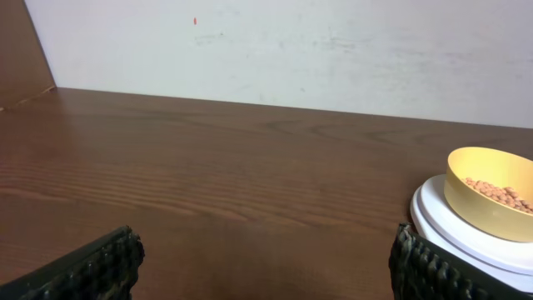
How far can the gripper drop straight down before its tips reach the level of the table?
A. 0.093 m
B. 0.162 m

B.

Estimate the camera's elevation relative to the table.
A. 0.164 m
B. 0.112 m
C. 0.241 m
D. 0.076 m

C.

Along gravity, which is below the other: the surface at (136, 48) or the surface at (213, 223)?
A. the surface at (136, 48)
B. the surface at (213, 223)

B.

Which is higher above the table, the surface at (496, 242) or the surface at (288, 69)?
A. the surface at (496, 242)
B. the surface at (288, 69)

B.

